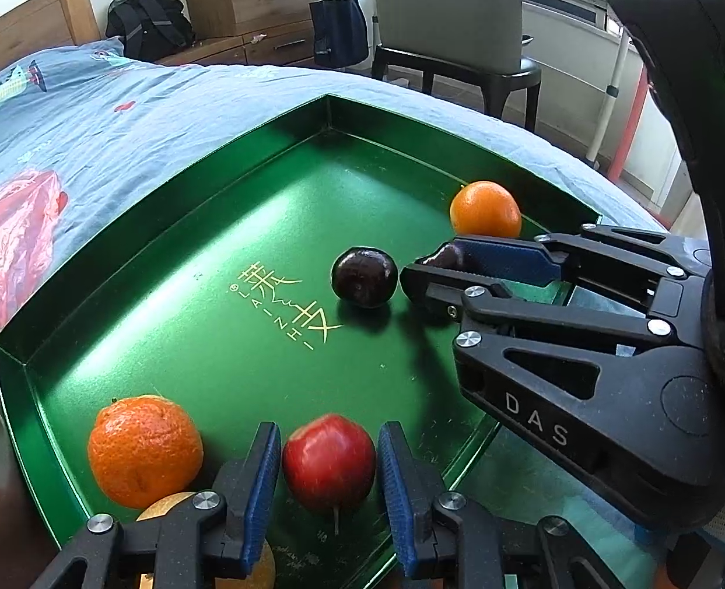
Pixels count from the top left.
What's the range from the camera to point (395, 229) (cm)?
~20.3 centimeters
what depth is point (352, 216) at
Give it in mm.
~210 millimeters
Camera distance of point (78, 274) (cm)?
~16.4 centimeters
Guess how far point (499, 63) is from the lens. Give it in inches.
~29.4 inches
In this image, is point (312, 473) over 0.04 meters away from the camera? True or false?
true
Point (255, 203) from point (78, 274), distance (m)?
~0.122 meters
